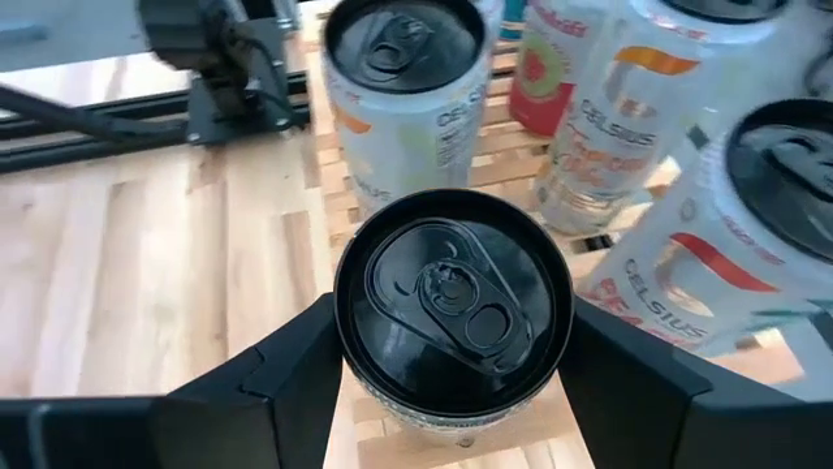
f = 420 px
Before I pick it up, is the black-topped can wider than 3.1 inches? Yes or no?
No.
